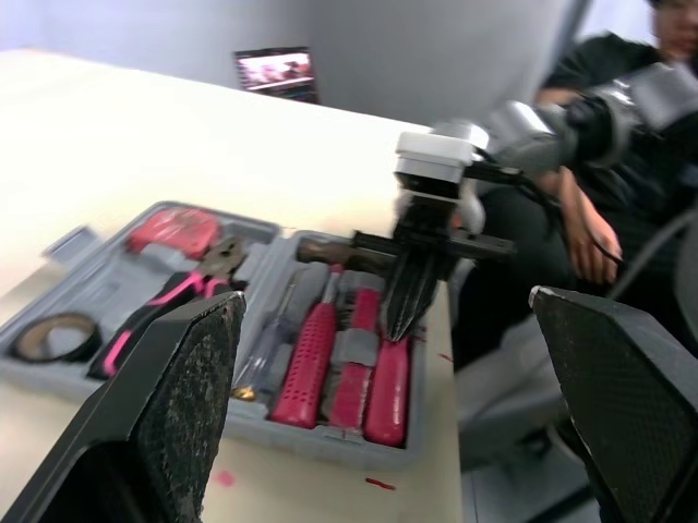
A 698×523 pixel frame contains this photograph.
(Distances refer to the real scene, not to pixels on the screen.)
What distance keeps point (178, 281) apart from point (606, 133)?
34.3 cm

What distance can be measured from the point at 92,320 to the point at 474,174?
9.87 inches

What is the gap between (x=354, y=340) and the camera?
273 mm

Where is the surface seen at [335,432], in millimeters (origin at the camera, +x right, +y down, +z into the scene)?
(-9, 87, 219)

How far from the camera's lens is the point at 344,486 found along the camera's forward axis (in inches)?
8.61

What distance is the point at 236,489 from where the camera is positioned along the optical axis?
21.0 cm

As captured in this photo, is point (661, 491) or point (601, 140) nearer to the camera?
point (661, 491)

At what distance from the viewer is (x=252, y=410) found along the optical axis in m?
0.224

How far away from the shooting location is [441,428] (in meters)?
0.255

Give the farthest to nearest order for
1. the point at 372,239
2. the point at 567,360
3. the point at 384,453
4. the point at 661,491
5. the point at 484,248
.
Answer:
the point at 372,239 → the point at 484,248 → the point at 384,453 → the point at 567,360 → the point at 661,491

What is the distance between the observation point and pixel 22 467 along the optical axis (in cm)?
20.2

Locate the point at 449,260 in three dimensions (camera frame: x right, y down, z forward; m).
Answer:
(0.068, -0.002, 0.297)

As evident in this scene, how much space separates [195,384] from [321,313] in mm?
219

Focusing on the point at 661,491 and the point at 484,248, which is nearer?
the point at 661,491

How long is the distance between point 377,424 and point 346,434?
0.064ft

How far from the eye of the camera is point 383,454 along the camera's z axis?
0.700 feet

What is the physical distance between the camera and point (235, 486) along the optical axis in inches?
8.28

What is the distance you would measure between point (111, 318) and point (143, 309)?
2.2cm

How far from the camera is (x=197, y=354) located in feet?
0.239

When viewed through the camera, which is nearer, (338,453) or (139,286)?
(338,453)

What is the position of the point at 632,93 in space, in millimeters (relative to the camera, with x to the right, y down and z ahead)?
(216, -132, 327)

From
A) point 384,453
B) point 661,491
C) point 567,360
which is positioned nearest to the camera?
point 661,491

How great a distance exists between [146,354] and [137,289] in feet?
0.861
